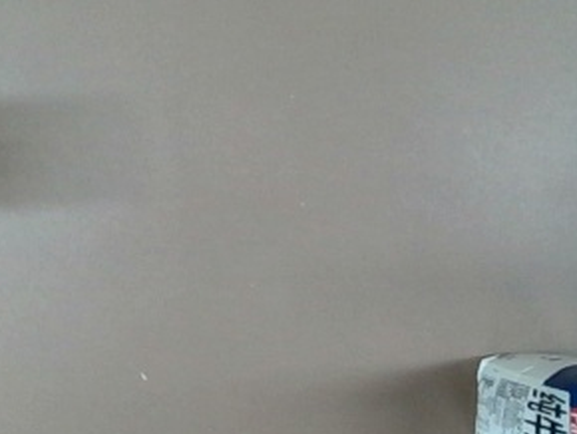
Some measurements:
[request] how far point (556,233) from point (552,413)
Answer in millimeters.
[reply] 167 mm
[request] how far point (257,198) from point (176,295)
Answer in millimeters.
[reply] 93 mm
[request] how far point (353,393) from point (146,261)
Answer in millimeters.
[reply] 183 mm
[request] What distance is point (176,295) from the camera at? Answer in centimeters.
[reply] 56.3 cm
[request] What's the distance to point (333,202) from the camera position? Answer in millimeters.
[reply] 574 mm
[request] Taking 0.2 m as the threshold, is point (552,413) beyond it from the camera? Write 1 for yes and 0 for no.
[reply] 1
